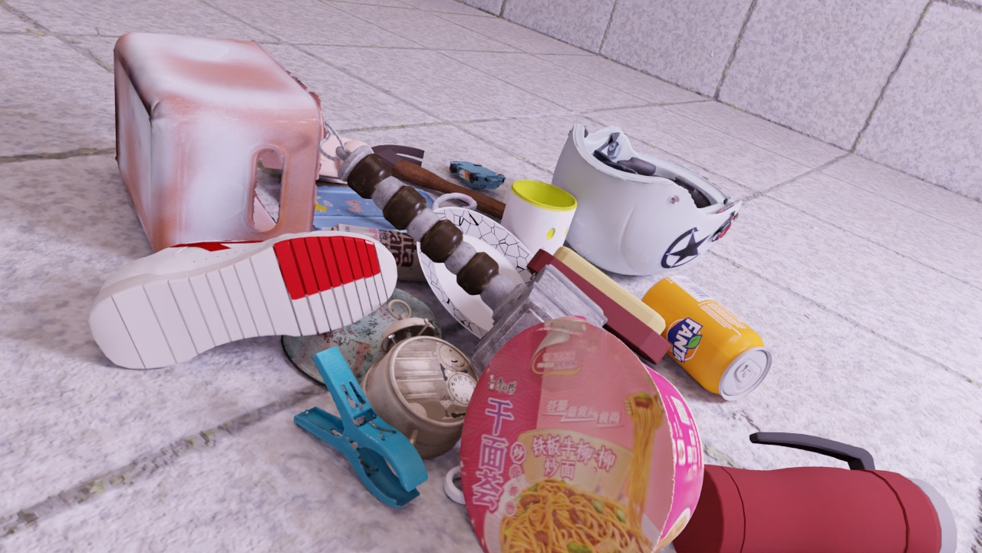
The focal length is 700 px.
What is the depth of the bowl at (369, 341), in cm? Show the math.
Edges: (297, 369), (432, 311)
True size parallel to the image plane: about 13.5 cm
Size in the image = sqrt((432 - 297)^2 + (369 - 311)^2) = 147 px
Distance = focal length * true size / size in the image = 700 * 13.5 / 147 = 64.3 cm
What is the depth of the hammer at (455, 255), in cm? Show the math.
Edges: (325, 125), (491, 359)
True size parallel to the image plane: about 25.9 cm
Size in the image = sqrt((491 - 325)^2 + (359 - 125)^2) = 287 px
Distance = focal length * true size / size in the image = 700 * 25.9 / 287 = 63.2 cm
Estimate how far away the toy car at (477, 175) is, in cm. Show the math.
Edges: (449, 163), (499, 186)
True size parallel to the image plane: about 8.6 cm
Size in the image = sqrt((499 - 449)^2 + (186 - 163)^2) = 55 px
Distance = focal length * true size / size in the image = 700 * 8.6 / 55 = 109.5 cm
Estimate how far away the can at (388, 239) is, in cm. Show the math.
Edges: (346, 224), (424, 282)
True size parallel to the image plane: about 10.6 cm
Size in the image = sqrt((424 - 346)^2 + (282 - 224)^2) = 97 px
Distance = focal length * true size / size in the image = 700 * 10.6 / 97 = 76.5 cm
